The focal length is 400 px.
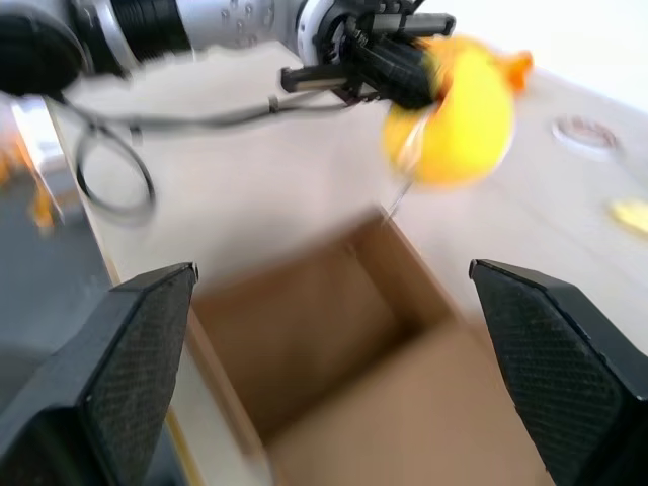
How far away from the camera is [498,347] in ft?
0.30

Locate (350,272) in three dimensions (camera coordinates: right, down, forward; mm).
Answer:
(27, 27, 330)

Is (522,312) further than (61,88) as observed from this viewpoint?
No

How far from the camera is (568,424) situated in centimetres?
6.6

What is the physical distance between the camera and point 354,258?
34.1 cm

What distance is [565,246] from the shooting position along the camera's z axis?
1.334ft

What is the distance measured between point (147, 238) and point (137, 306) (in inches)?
12.43

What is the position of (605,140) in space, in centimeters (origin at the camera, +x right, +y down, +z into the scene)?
(42.1, -14.5, 57.6)

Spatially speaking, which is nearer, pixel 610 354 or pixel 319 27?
pixel 610 354

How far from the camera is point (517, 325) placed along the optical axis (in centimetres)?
8.1

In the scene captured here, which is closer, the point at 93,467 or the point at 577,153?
the point at 93,467

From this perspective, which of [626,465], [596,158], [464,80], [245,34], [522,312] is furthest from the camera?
[596,158]

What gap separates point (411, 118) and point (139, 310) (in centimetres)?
18.8

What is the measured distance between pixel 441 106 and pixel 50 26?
9.01 inches

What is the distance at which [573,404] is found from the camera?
0.213 ft

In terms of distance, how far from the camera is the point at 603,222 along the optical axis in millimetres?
441

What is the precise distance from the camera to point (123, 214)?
0.38 meters

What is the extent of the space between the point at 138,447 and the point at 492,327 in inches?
3.07

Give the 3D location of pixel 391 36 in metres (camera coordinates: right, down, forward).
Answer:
(0.042, -0.115, 0.225)

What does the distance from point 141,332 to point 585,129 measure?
70.8cm

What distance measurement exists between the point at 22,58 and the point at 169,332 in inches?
9.35

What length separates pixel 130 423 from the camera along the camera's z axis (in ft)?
0.21

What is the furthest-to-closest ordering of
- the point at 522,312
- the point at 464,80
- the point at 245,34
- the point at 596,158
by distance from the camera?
the point at 596,158, the point at 245,34, the point at 464,80, the point at 522,312
